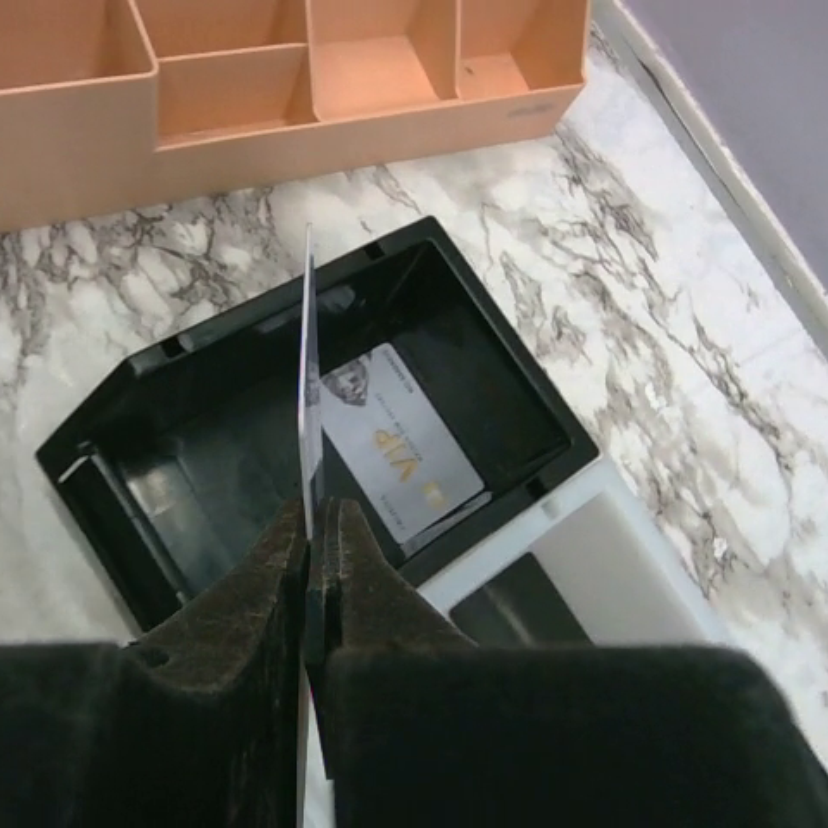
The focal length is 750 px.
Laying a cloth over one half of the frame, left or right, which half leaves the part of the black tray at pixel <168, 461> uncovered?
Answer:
right
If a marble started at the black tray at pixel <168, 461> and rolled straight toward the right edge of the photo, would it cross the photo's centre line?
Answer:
yes
